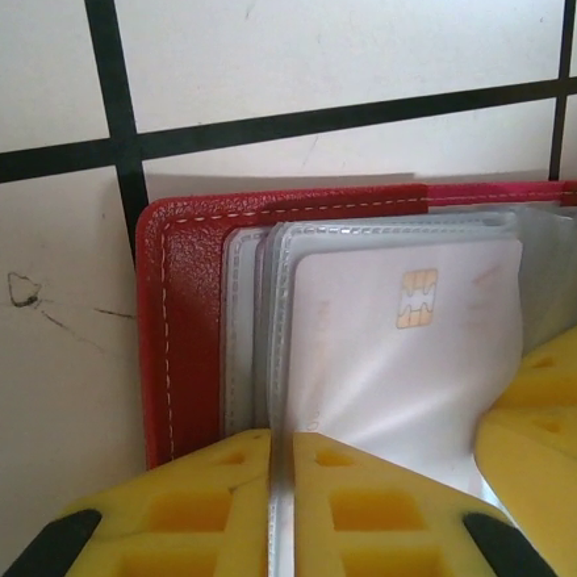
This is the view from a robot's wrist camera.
Looking at the image, does the white chip card at column 381, row 358 sit to the right of the end effector? Return a boolean.
Answer: true
Find the gripper-frame vertical offset from the pointing axis to the white chip card at column 381, row 358.
Answer: up by 1.3 centimeters
tcp to the white chip card at column 381, row 358 along the approach axis, how far
Answer: approx. 1.2 centimeters
